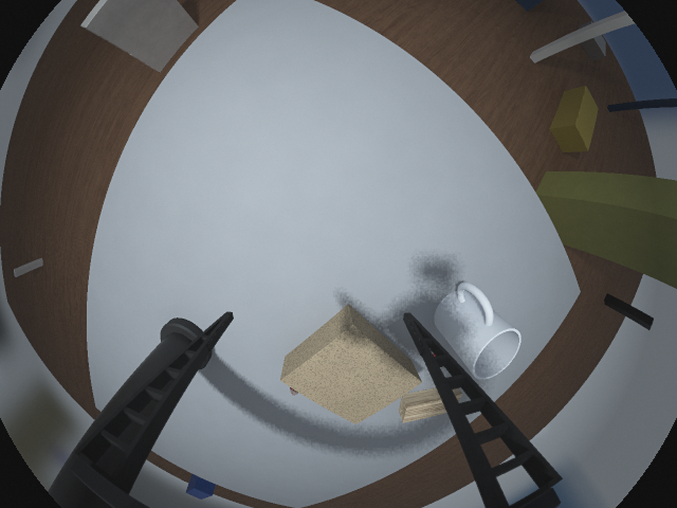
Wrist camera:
To aim at the box @ (349,367), must I shift up or down in what my camera sees? Down
Am I supposed to move up or down in my camera frame to point at the block @ (423,404)? Down
Would the hand remain short of the block @ (423,404) following a 30 centimetres forward move along its axis? Reply YES or NO. NO
to point at the mug @ (477,331) how must the gripper move in left right and up down
Report lengths in centimetres. Right: 16.6 centimetres; down: 7.9 centimetres
Give the straight-line distance between point (291,94) and the tool tip. Report lengths in centimetres. About 24.9 centimetres
Side of the block @ (423,404) with respect to the end effector: left or right? Right
The gripper must shift which way to line up with the box @ (349,367), left or right? Right
